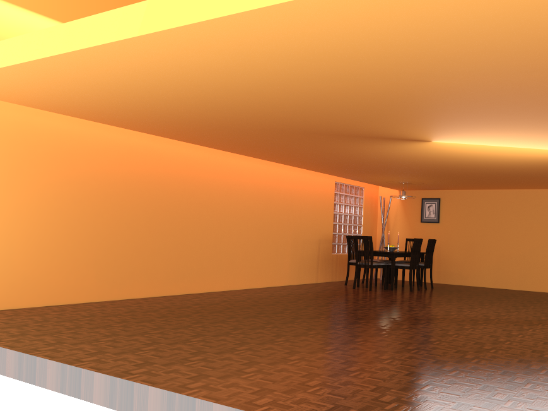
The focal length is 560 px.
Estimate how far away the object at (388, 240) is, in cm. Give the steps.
Opposite edges: (388, 231), (388, 250)
Real size ≈ 30.4 cm
Size in pixels = 250 - 231 = 19 px
Distance from the camera = focal length * real size / size in pixels = 560 * 30.4 / 19 = 896.0 cm
